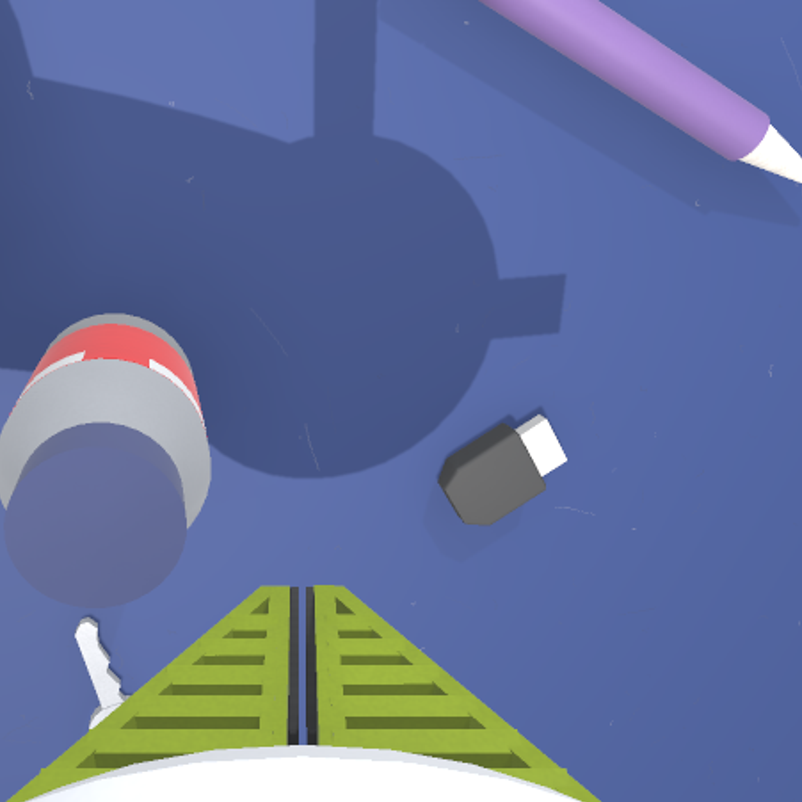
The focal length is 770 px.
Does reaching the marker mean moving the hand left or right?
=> right
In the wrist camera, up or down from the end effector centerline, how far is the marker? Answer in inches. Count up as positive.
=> +2.5
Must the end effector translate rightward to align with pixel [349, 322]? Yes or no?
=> yes
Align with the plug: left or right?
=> right
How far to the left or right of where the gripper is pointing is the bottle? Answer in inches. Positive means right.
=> -1.3
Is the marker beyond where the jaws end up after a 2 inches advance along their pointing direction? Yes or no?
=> yes
